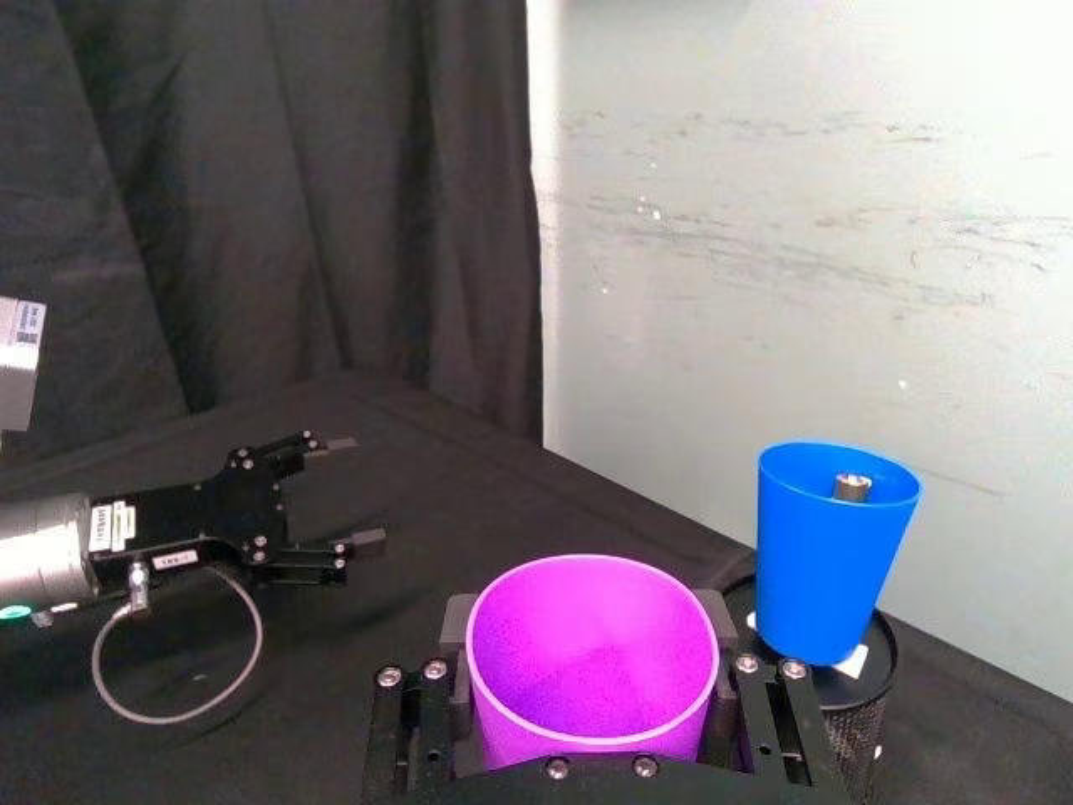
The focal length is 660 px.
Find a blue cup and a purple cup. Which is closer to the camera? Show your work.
Blue cup: at (825, 549), depth ≈ 25.6 cm
Purple cup: at (594, 653), depth ≈ 16.6 cm
Compare the depths: 16.6 < 25.6
Answer: purple cup
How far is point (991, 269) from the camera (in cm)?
58.6
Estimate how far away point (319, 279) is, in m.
0.824
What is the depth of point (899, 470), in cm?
28.0
